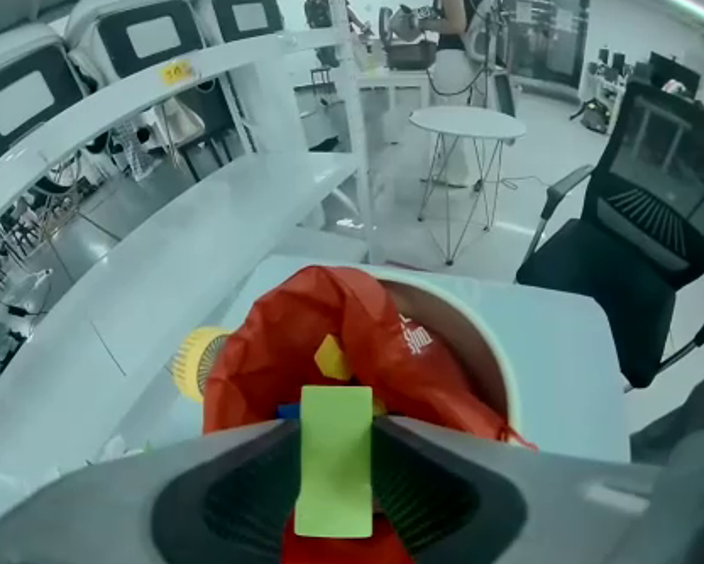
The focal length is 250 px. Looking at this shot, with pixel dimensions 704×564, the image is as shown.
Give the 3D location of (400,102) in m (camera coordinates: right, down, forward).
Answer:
(0.496, -1.788, 2.249)

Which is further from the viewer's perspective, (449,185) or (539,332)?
(449,185)

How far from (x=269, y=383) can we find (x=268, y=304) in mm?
66

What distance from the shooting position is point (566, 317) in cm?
32.9

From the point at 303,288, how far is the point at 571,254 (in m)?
0.877

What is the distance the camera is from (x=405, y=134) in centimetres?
254.4

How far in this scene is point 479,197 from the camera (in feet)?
5.418

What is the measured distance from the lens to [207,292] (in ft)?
1.579

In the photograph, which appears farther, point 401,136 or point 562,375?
point 401,136

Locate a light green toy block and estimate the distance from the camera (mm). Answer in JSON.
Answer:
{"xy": [337, 458], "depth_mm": 103}

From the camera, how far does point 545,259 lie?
673 mm

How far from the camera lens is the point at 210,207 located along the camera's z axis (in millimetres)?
743

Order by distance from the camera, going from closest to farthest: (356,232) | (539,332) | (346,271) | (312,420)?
(312,420) < (346,271) < (539,332) < (356,232)

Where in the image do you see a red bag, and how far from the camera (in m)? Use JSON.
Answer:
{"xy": [378, 336], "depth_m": 0.180}

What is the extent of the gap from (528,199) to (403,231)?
101.4 centimetres

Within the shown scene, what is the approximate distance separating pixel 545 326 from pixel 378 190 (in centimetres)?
171.8

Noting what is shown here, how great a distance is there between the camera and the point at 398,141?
2472mm

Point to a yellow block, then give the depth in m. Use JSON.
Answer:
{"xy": [329, 356], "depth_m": 0.216}

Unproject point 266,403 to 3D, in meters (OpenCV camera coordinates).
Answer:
(-0.067, 0.096, 0.181)

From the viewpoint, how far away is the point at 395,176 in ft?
6.474
